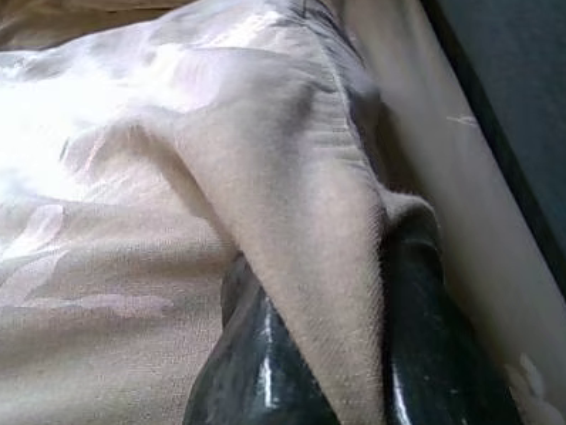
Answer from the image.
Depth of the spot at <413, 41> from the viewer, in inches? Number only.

24

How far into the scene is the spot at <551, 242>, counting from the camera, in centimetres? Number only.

39

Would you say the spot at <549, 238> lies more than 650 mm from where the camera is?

no

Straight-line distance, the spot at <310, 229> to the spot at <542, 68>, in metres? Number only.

0.32

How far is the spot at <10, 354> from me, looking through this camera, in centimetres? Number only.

10

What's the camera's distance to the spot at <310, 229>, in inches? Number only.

3

